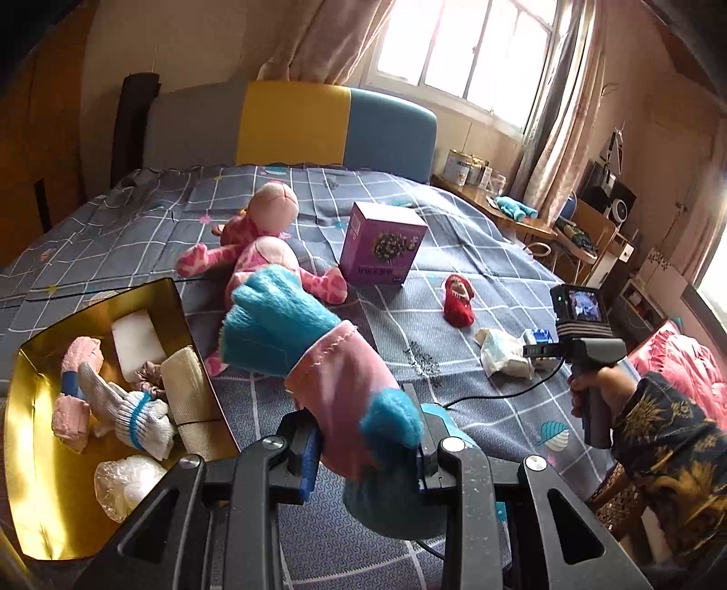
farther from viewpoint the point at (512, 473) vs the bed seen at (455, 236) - The bed seen at (455, 236).
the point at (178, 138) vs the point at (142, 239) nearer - The point at (142, 239).
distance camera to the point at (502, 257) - 65.4 centimeters.
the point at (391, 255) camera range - 41.8 centimeters.
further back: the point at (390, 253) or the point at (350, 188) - The point at (350, 188).
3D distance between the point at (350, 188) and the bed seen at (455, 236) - 33.0 centimeters.
